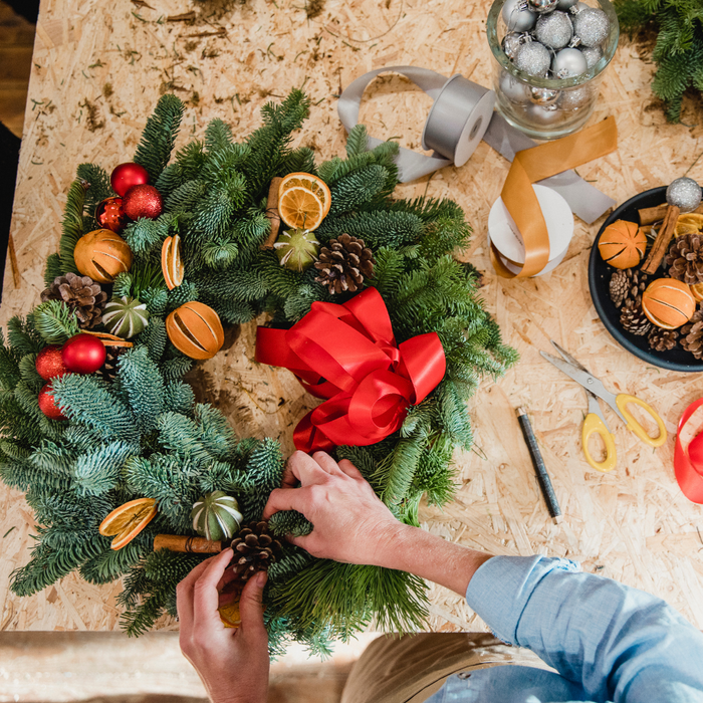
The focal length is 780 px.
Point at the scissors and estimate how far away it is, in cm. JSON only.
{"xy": [597, 415], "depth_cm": 90.2}
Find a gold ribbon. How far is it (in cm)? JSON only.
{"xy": [535, 173], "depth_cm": 94.6}
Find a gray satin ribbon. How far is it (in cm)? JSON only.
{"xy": [458, 133], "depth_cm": 91.1}
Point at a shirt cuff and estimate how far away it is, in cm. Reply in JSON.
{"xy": [509, 590], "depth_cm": 69.1}
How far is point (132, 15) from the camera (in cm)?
103.5
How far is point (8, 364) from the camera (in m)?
0.820
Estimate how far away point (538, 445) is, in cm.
90.3
